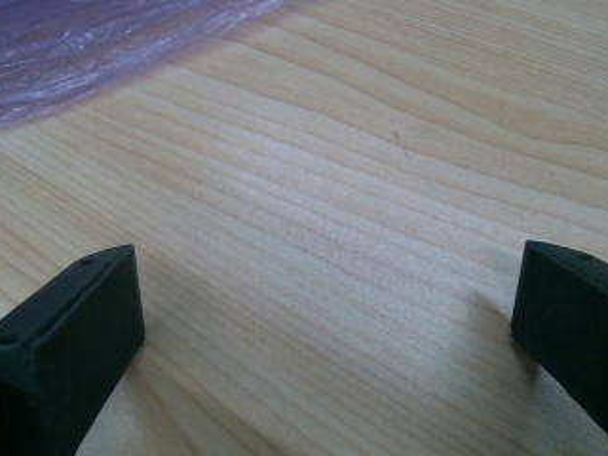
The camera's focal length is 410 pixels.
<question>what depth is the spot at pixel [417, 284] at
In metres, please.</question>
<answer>It's roughly 0.103 metres from the lens.</answer>
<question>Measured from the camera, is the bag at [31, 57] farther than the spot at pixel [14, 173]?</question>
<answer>yes</answer>
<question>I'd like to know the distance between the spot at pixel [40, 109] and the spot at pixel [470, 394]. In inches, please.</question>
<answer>Looks like 5.7 inches.</answer>
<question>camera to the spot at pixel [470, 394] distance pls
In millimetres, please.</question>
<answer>It's about 91 millimetres away.</answer>
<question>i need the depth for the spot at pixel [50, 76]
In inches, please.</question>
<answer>5.3 inches from the camera.</answer>
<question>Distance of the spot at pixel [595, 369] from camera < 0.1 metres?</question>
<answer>yes</answer>
